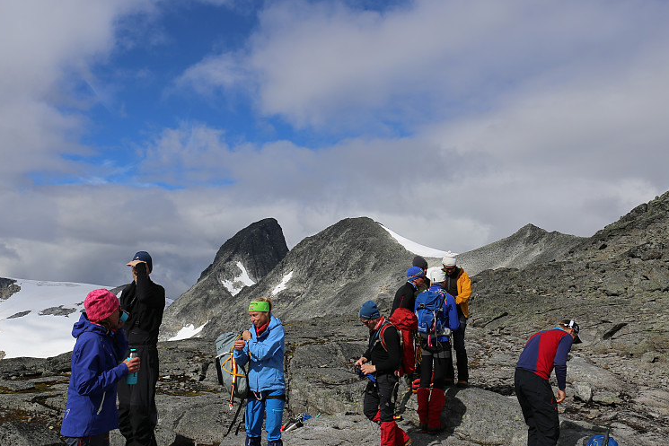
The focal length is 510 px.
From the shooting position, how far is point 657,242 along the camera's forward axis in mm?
37717

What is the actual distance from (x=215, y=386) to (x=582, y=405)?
10437mm

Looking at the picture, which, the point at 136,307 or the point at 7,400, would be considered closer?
the point at 136,307

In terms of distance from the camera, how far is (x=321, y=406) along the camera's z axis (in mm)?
12991

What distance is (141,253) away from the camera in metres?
7.69

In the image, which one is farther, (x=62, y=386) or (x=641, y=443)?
(x=62, y=386)

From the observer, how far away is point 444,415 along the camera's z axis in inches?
414

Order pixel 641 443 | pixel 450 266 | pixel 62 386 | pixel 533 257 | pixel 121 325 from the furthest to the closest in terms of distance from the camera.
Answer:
pixel 533 257, pixel 62 386, pixel 450 266, pixel 641 443, pixel 121 325

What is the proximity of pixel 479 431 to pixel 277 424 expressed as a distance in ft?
14.1

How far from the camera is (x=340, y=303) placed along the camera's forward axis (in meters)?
70.0

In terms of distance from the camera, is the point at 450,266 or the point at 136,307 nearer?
the point at 136,307

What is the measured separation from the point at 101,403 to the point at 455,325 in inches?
290

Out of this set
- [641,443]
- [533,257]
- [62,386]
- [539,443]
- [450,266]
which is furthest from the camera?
[533,257]

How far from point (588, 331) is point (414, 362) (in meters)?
14.7

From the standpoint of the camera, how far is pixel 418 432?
1032cm

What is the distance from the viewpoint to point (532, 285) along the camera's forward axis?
33277mm

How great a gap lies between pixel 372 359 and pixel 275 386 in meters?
1.89

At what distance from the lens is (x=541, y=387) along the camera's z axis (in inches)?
314

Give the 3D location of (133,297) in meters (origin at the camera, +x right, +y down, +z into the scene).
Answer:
(-3.07, 1.14, 7.57)

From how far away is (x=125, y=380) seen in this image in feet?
24.1

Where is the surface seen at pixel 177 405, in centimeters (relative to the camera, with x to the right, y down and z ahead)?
(-403, 466, 1283)

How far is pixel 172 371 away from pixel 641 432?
14.3 metres

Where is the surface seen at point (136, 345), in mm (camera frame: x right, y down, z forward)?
(-2958, 1842, 7440)
